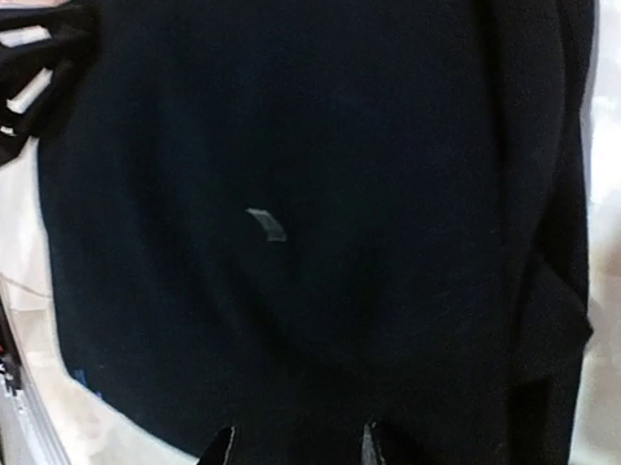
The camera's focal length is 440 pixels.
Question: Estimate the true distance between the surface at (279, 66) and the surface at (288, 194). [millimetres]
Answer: My estimate is 36mm.

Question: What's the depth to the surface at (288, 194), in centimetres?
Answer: Depth: 12.1cm.

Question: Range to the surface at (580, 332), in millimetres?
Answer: It's about 82mm away.

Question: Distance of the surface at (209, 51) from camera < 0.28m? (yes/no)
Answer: Yes.

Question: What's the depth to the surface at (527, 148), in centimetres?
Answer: Looks like 8.5cm.

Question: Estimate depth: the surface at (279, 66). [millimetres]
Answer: Its depth is about 117mm.

